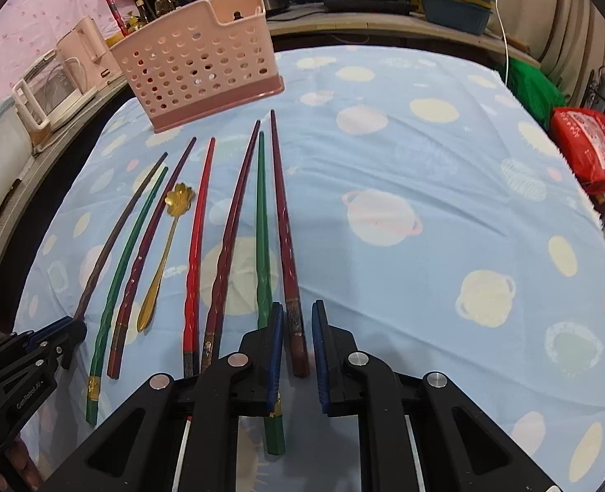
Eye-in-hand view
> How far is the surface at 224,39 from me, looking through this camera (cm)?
20.0cm.
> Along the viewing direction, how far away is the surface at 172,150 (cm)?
24.4cm.
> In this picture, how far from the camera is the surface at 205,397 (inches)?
2.2in.
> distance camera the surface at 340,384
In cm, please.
6.6cm.
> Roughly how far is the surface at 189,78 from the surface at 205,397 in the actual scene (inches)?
12.3in.
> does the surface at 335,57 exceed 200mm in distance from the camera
Yep.
